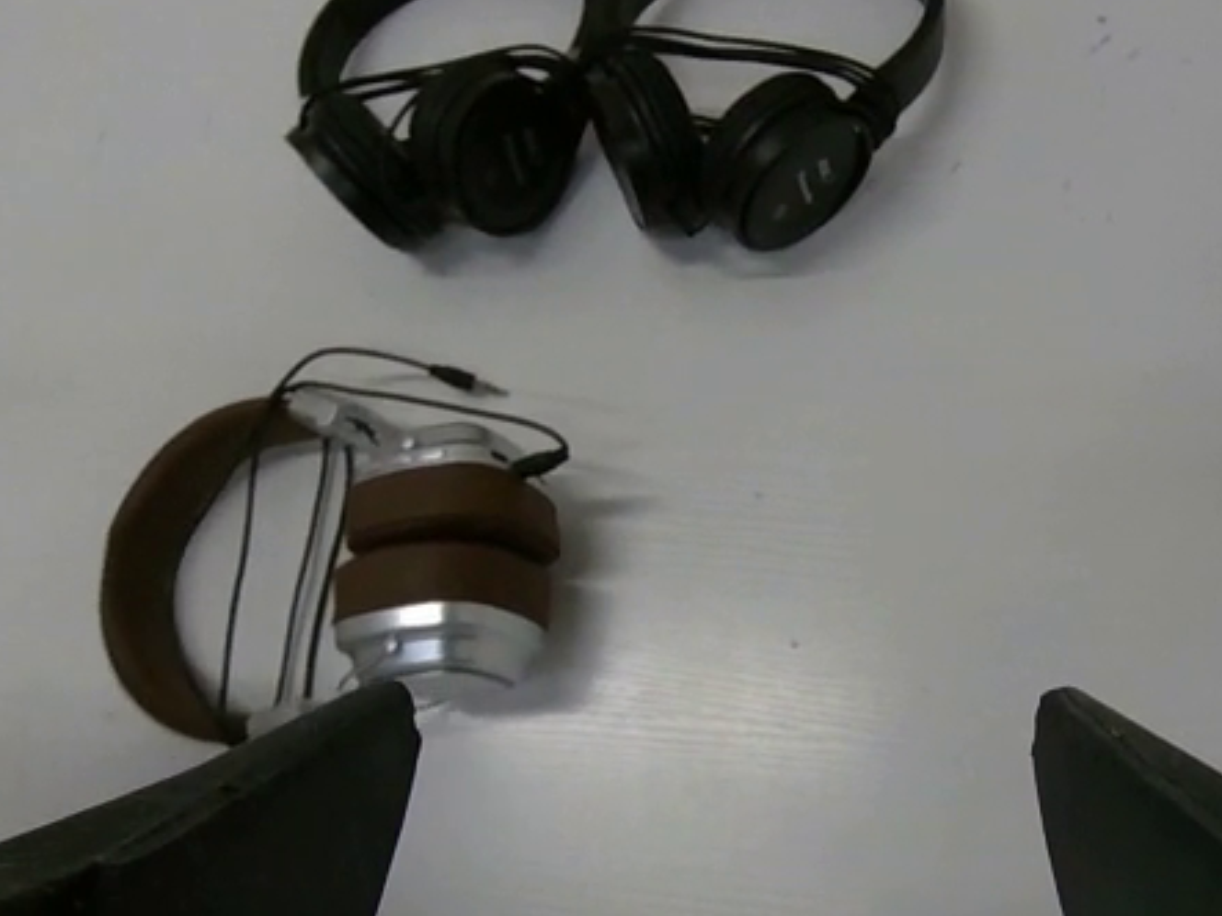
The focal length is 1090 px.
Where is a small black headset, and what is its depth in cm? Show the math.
Location: (770, 172)
Edge pixels: (588, 84), (928, 84)
Apparent size = 928 − 588 = 340 px
Physical size ≈ 13.5 cm
Depth = focal length × physical size / apparent size = 1090 × 13.5 / 340 = 43.3 cm
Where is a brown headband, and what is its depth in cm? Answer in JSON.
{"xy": [169, 498], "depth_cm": 47.4}
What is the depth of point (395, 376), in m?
0.486
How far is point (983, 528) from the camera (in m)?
0.414
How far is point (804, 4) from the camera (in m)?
0.483
